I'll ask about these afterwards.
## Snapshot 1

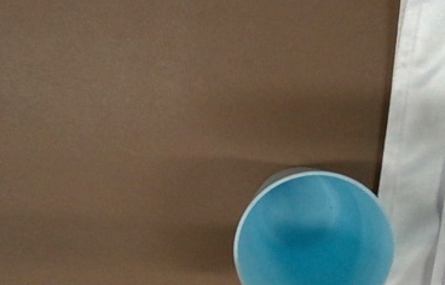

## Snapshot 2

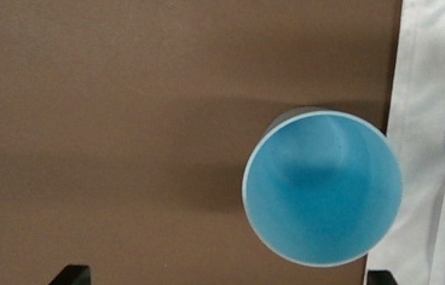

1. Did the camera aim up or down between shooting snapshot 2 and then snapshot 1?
up
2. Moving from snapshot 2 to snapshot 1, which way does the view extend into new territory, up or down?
up
